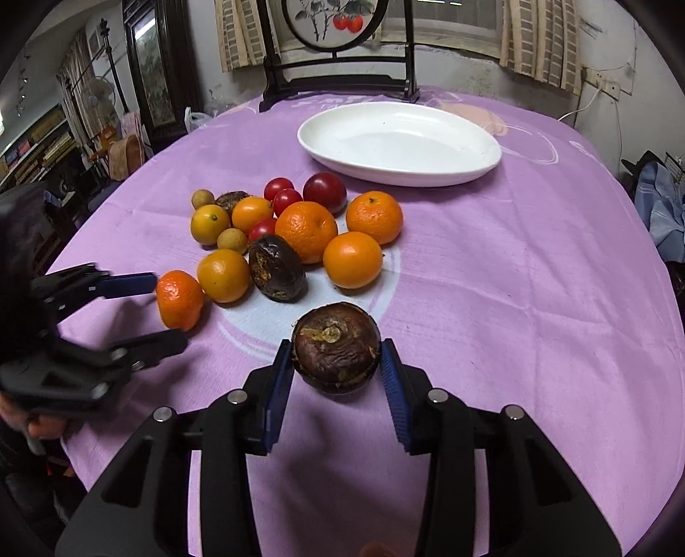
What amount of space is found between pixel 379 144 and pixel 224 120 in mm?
415

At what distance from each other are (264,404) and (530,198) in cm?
30.5

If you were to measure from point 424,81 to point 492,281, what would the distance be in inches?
44.03

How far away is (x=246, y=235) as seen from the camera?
212 millimetres

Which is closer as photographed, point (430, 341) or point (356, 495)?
point (356, 495)

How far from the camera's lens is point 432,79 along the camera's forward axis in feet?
2.707

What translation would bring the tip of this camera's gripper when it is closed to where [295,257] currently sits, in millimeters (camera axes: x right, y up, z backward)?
(-28, 51, -31)

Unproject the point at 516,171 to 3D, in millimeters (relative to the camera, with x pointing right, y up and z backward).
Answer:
(224, 137, -257)

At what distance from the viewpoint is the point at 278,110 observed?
473 mm

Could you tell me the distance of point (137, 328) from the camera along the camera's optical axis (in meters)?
0.173

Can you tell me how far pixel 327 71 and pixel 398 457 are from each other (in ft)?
4.489

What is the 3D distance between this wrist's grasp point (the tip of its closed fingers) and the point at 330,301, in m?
0.052

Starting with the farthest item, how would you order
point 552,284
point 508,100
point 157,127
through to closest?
point 157,127 > point 508,100 > point 552,284

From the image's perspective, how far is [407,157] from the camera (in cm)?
28.2

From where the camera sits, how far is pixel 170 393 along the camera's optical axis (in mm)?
137

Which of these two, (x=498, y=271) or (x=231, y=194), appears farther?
(x=231, y=194)

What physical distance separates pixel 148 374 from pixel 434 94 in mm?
695

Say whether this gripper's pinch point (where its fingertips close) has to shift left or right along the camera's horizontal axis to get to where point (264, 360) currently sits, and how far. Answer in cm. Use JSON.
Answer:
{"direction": "left", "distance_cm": 4.7}

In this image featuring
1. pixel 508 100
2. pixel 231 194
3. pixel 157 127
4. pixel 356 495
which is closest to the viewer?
pixel 356 495

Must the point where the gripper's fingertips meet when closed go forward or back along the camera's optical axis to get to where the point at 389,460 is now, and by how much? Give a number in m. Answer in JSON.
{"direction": "back", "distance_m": 0.021}

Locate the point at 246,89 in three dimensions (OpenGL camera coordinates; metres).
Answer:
(-0.523, 1.075, -1.135)

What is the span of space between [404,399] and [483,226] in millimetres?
186

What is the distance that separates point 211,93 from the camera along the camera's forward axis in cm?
120.7

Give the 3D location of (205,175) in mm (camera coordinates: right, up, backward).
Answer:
(-191, 148, -320)

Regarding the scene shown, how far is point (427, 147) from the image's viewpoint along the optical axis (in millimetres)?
302

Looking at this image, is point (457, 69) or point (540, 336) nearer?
point (540, 336)

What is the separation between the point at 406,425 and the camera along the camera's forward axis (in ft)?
0.233
